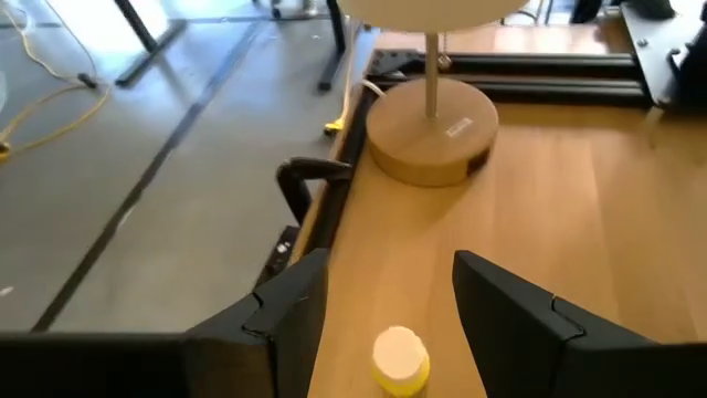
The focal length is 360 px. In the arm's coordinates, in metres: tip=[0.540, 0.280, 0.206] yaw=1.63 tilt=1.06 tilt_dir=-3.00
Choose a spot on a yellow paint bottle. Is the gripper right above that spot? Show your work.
Yellow paint bottle: pixel (401, 358)
Where the gripper would land: (405, 363)
Error right in the image ≈ -0.002 m
Error up in the image ≈ 0.002 m
Image right, in the arm's axes = (cos(yaw), sin(yaw)) = (cos(1.63), sin(1.63)) = (-0.059, 0.998)
Image up, in the arm's axes = (-sin(yaw), cos(yaw)) = (-0.998, -0.059)
Move = error right × image right + error up × image up = -0.002 × (-0.059, 0.998) + 0.002 × (-0.998, -0.059) = (-0.002, -0.002) m
New position = tip + move = (0.540, 0.280) + (-0.002, -0.002) = (0.538, 0.278) m
Distance to move = √((-0.002)² + (-0.002)²) = 0.003 m
Lined up (within 0.02 m)? 0.003 < 0.02, so yes
